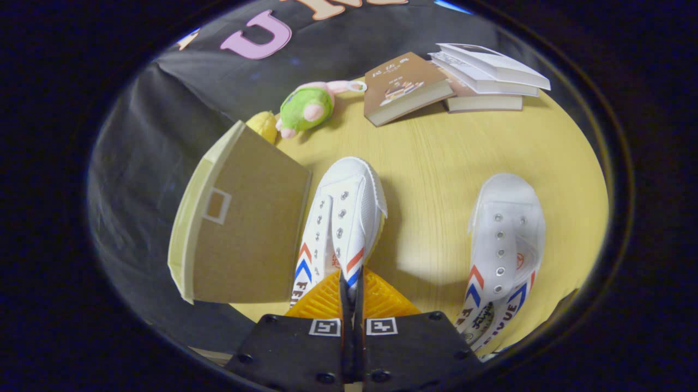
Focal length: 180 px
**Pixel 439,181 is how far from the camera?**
8.7 inches

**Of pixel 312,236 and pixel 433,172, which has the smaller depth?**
pixel 312,236

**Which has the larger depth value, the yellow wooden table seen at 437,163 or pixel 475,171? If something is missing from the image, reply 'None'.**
the yellow wooden table seen at 437,163

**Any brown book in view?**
yes

